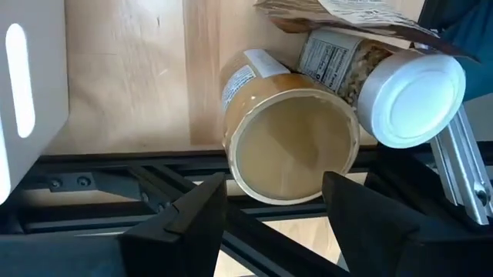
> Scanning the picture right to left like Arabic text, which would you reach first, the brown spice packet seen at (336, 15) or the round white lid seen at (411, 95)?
The round white lid
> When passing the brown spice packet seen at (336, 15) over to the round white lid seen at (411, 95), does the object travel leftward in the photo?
No
